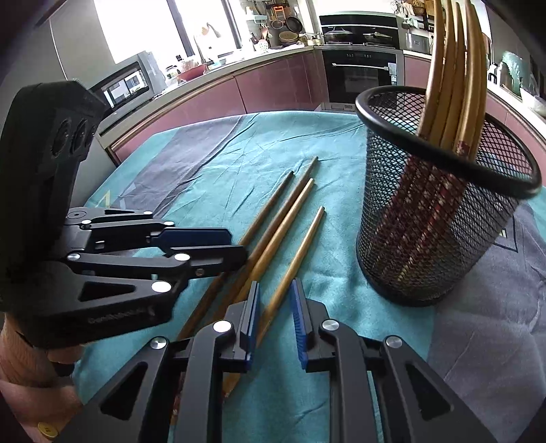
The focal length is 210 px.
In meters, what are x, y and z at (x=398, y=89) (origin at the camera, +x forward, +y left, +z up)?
(0.072, -0.062, 0.074)

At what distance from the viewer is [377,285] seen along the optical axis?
0.104 m

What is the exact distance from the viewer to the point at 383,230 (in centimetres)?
8.9

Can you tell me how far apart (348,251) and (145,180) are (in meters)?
0.290

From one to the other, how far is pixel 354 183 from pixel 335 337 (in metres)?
0.130

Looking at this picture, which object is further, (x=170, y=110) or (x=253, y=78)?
(x=253, y=78)

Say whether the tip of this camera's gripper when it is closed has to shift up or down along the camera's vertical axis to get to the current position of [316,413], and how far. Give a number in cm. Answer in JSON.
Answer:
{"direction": "down", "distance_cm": 5.1}

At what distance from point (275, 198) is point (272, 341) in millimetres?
108

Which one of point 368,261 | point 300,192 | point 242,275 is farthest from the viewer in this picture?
point 300,192

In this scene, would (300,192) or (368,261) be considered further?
(300,192)

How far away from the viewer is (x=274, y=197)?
0.167m

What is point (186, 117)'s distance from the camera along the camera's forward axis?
2.167ft

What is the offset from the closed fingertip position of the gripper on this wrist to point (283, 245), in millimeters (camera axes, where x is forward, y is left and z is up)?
(11, -5, 31)

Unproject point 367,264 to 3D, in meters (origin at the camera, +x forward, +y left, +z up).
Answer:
(0.110, -0.052, -0.016)

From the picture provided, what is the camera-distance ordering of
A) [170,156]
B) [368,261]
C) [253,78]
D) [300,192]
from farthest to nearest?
[253,78]
[170,156]
[300,192]
[368,261]

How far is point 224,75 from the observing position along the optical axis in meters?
0.739

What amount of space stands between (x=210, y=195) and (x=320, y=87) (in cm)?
221.0

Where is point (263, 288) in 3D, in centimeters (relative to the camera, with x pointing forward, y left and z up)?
(12.4, 0.6, -3.1)

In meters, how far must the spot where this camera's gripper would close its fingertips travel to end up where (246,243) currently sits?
0.041

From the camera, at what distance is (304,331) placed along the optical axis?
73 mm

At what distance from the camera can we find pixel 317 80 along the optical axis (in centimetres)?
165.8

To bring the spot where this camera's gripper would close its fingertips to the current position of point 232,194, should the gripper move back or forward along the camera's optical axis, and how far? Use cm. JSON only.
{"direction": "forward", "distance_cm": 5.7}

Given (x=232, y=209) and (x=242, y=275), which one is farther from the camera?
(x=232, y=209)

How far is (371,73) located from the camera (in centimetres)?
136.8

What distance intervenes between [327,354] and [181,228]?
0.363 feet

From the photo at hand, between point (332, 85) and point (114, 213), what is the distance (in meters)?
2.282

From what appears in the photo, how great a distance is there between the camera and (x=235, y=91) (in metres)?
0.844
